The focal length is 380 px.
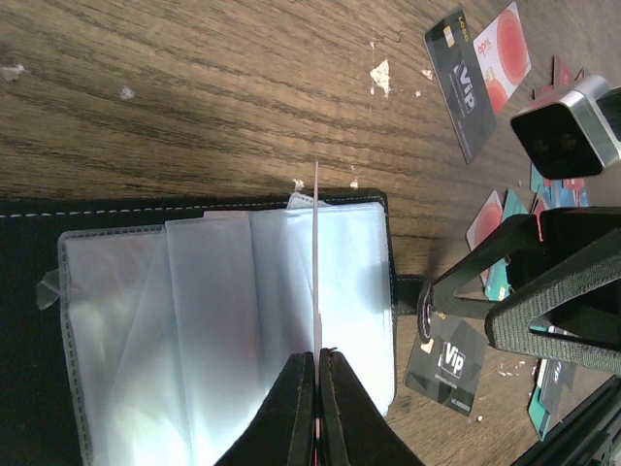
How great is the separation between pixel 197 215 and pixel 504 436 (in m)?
0.296

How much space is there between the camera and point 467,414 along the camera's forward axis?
0.816 feet

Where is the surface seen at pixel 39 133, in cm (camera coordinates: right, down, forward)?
(-7.1, -2.7, 9.8)

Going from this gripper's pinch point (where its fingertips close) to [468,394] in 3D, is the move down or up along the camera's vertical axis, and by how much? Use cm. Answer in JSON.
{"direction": "down", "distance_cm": 7.0}

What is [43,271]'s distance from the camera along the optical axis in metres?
0.097

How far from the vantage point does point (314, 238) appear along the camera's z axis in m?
0.138

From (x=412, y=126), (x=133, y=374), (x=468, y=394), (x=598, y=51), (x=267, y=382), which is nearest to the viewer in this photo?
(x=133, y=374)

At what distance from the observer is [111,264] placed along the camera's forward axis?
0.099 meters

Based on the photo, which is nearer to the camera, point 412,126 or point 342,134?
point 342,134

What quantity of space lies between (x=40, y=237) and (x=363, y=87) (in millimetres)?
143

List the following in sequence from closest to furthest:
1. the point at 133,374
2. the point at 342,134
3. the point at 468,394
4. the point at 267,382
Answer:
the point at 133,374 < the point at 267,382 < the point at 342,134 < the point at 468,394

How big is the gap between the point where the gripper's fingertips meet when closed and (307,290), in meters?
0.045

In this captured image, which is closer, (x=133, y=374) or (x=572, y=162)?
(x=133, y=374)

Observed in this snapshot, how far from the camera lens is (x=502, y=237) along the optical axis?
0.692 feet

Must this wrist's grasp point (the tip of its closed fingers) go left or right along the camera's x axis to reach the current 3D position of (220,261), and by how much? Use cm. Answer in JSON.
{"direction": "left", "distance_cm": 2.9}

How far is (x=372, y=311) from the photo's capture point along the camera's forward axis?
6.54 inches

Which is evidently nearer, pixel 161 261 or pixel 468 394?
pixel 161 261

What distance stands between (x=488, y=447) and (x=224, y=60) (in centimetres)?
30.2

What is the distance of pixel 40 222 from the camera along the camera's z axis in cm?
9.6

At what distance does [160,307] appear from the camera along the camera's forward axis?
10.4 cm

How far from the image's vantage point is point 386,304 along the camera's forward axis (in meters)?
0.174

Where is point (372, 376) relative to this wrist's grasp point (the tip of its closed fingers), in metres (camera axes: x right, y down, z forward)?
(0.025, 0.026, 0.071)

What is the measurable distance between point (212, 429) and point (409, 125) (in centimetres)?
16.9

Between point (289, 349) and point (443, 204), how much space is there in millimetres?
143

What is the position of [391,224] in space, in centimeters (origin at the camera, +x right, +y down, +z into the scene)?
(3.9, -0.6, 19.4)

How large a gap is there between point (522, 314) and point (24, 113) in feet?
0.583

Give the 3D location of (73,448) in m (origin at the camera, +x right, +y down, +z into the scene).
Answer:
(-0.065, 0.057, 0.102)
